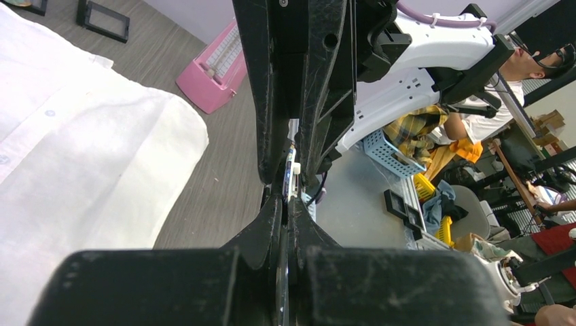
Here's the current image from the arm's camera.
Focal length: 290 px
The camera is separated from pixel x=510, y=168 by 265.6 centimeters.
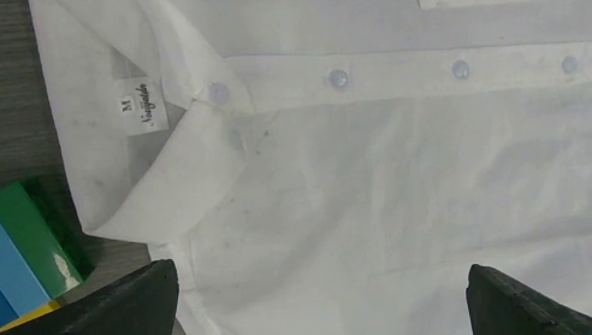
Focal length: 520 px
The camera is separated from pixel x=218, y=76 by 31.6 centimeters.
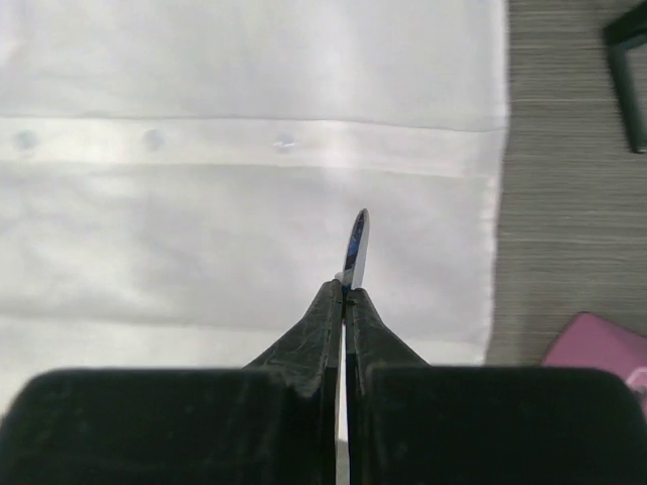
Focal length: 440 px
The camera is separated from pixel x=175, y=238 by 30.1 centimeters.
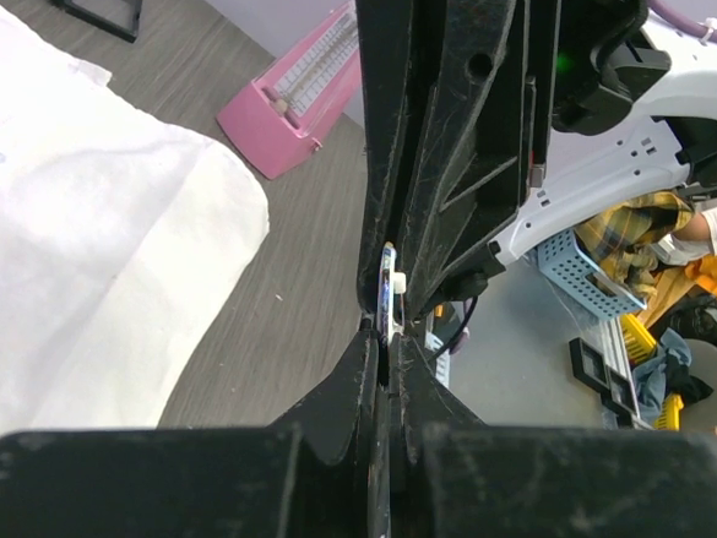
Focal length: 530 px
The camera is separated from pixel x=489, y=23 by 15.7 centimeters.
